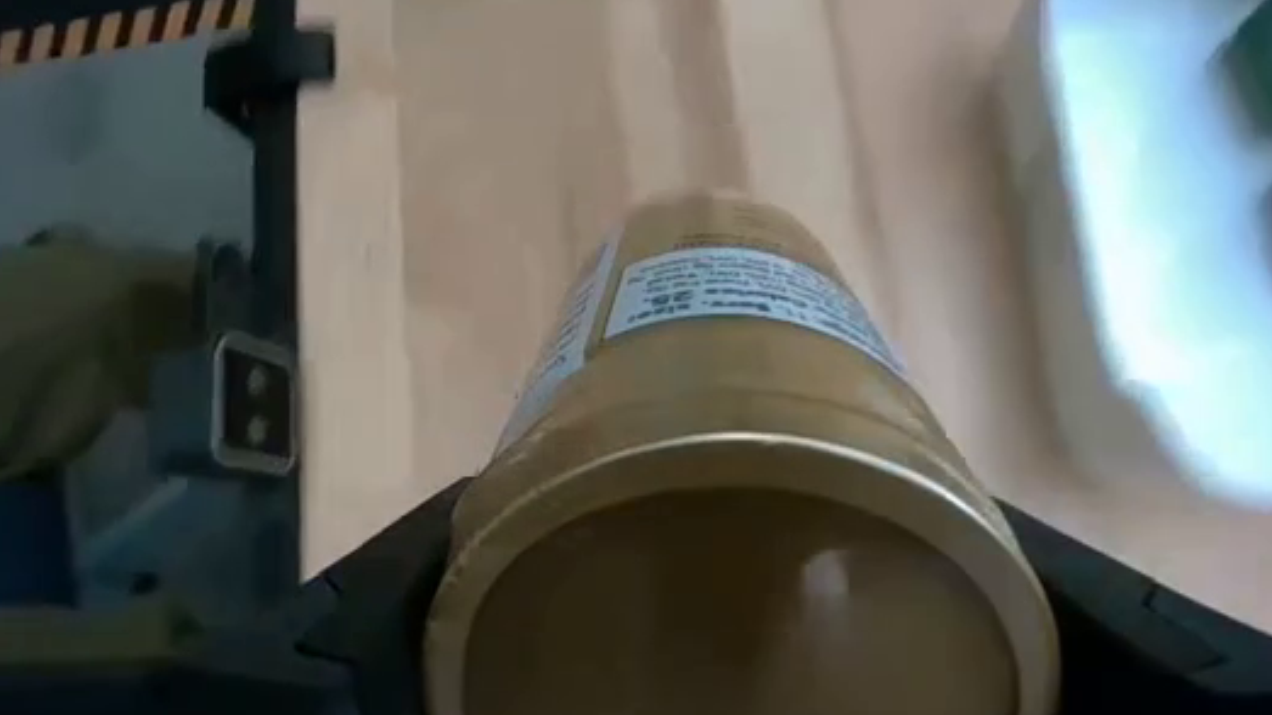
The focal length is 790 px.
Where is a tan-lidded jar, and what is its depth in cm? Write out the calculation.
Pixel: (740, 614)
Edges: (460, 500), (991, 500)
Span in pixels = 991 − 460 = 531 px
True span ≈ 4.7 cm
Depth = focal length × true span / span in pixels = 790 × 4.7 / 531 = 7.0 cm
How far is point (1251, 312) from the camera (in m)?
0.274
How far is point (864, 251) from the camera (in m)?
0.297
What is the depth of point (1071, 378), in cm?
25.4
